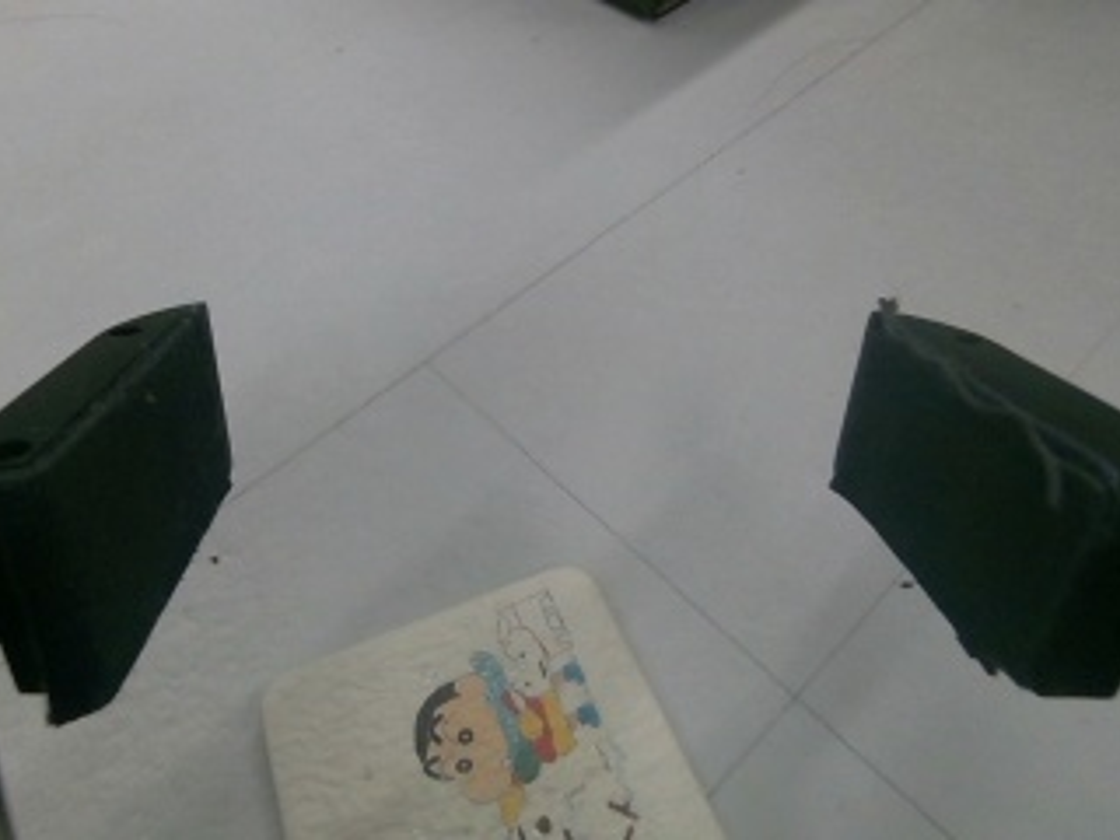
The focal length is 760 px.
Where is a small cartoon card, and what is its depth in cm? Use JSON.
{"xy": [474, 726], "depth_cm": 11.7}
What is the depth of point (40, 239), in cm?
19.2
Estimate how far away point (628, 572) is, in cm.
13.5
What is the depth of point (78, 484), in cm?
7.0
